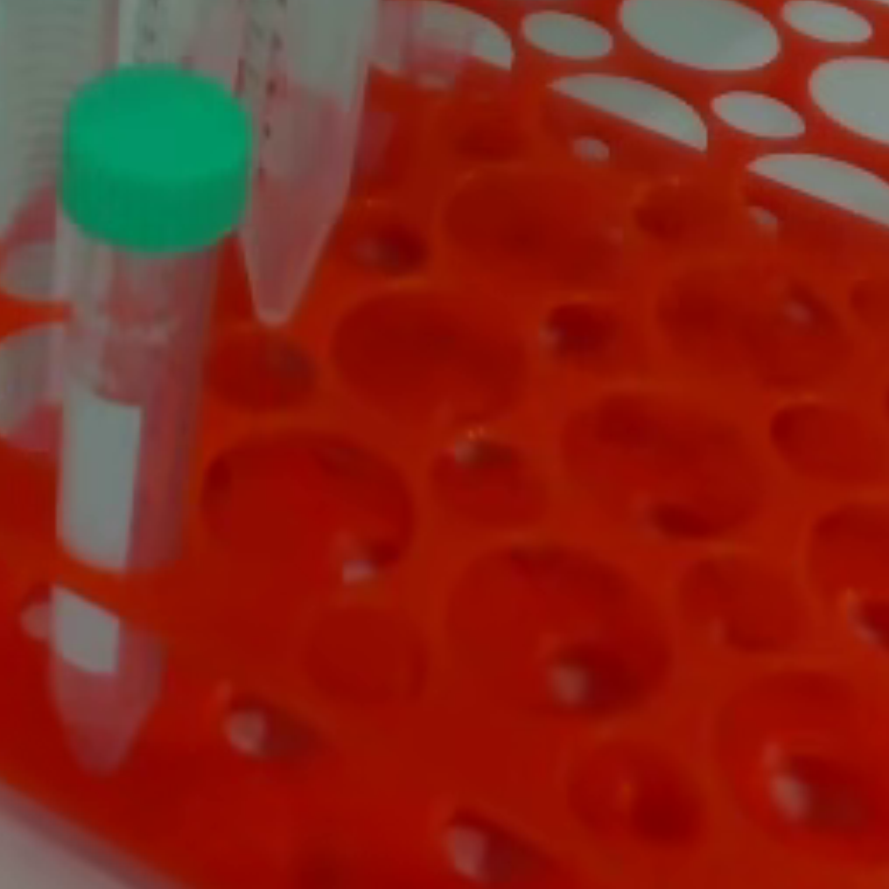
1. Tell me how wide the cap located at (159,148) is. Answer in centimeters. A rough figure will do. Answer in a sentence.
The cap located at (159,148) measures 2cm across.
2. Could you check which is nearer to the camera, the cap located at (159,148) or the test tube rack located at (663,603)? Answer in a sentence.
Comparing the cap located at (159,148) and the test tube rack located at (663,603), the smaller distance from the camera belongs to the cap.
